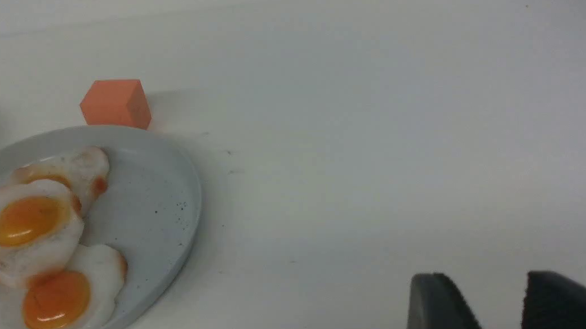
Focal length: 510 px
<question>Toward which side of the image, left or right, must the orange cube at 115,103 move to be horizontally centred?</question>
<answer>right</answer>
<question>From the speckled grey plate at 159,185, is the orange cube at 115,103 down or up in the frame?</question>
<answer>up</answer>
<question>answer left or right: which way must the speckled grey plate at 159,185 move to be horizontally centred in the image?</question>
<answer>right</answer>
<question>Is the orange cube at 115,103 narrow enough for a 6 cm grip? Write 1 for yes and 0 for no.</question>
<answer>1</answer>
